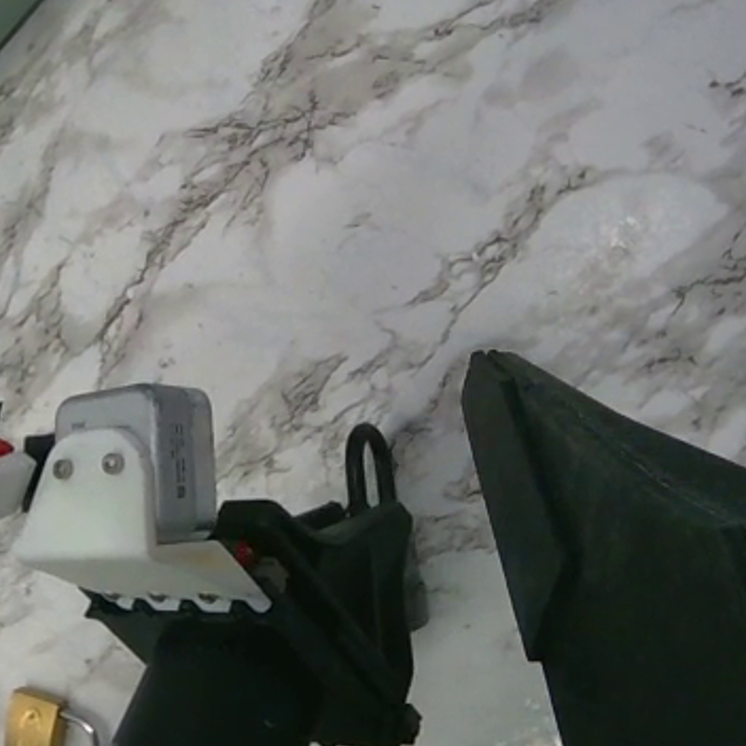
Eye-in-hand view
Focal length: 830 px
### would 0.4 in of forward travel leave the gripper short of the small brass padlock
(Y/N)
Y

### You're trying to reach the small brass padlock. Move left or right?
The small brass padlock lies to the gripper's left.

